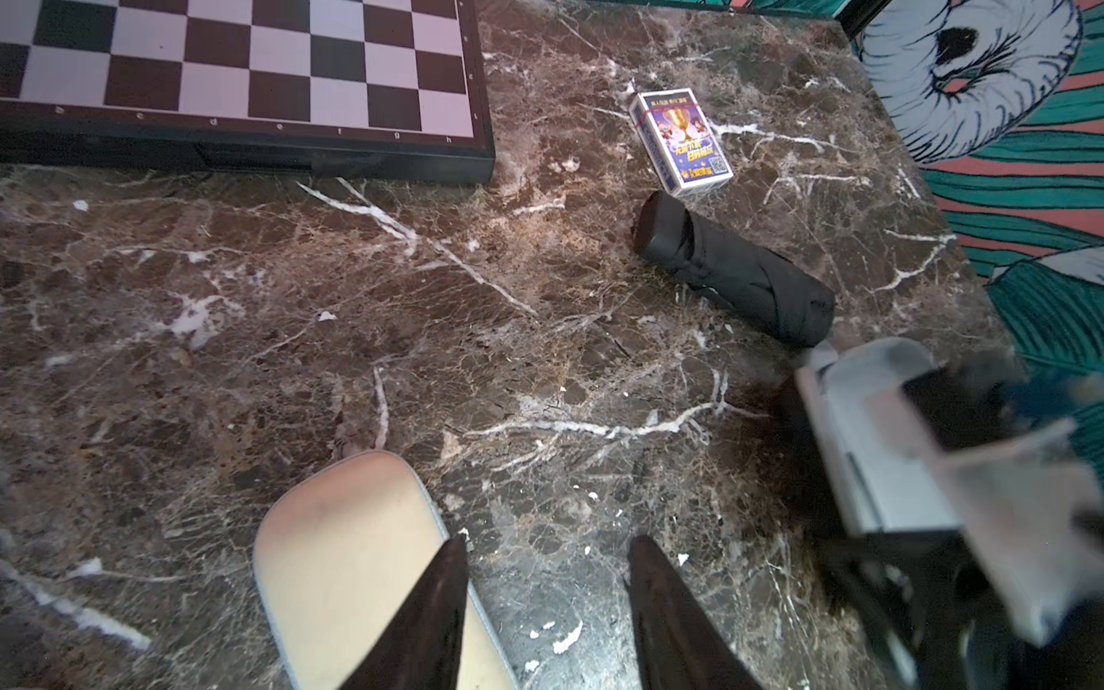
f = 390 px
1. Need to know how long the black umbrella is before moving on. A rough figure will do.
about 17 cm
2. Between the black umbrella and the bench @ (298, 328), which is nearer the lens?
the bench
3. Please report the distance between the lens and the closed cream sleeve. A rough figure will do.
about 17 cm
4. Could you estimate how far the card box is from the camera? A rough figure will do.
about 34 cm
